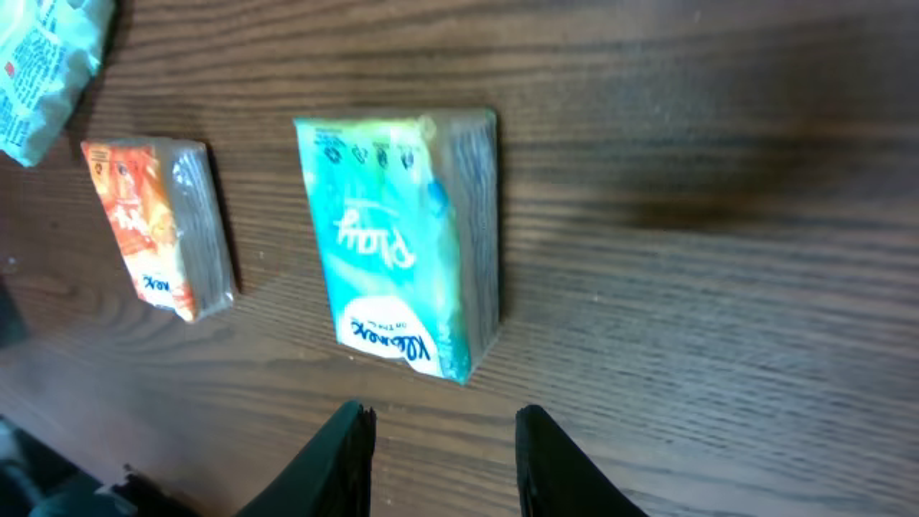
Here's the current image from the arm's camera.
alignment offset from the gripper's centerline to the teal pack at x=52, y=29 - left 0.16 m / up 0.08 m
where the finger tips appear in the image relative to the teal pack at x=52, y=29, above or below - below
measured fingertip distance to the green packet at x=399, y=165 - 0.06 m
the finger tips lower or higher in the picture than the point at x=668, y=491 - higher
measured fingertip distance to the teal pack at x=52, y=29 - 0.22 m
